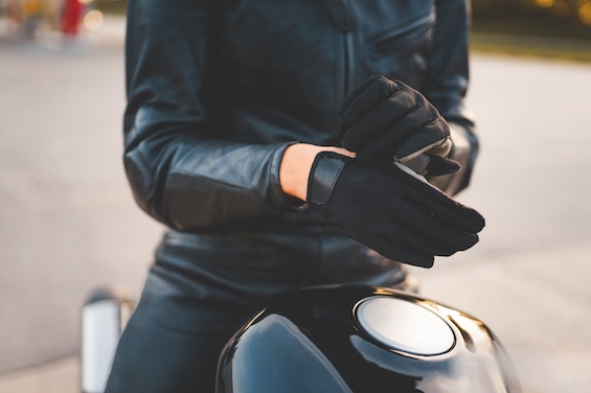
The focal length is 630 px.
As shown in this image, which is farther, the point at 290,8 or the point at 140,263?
the point at 140,263

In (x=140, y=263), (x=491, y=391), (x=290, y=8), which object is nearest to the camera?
(x=491, y=391)

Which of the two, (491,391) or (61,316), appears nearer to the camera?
(491,391)

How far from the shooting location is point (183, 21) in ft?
3.80

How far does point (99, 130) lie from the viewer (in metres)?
5.61

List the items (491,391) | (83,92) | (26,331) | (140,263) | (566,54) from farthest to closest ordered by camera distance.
(566,54) > (83,92) > (140,263) > (26,331) > (491,391)

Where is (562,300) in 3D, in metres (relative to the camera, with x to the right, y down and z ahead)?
(1.23, 0.48, 2.91)

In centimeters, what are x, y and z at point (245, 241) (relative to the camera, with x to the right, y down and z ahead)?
(-10, 9, 124)

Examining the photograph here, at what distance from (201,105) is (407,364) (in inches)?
26.3

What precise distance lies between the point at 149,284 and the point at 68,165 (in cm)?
348

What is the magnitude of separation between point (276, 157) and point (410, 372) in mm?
379

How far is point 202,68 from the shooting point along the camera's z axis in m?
1.19

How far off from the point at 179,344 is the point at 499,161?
14.7 ft

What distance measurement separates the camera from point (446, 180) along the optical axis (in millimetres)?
1293

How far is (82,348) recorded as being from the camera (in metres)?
1.55

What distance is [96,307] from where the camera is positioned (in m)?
1.63

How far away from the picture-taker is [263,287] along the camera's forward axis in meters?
1.23

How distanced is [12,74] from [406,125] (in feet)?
29.7

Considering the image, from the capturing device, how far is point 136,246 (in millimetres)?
3296

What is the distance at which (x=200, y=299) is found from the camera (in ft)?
4.04

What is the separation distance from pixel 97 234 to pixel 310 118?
2.44 m

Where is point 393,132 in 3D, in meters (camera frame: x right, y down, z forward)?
(0.12, -0.08, 0.80)

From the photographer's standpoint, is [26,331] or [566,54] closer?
[26,331]
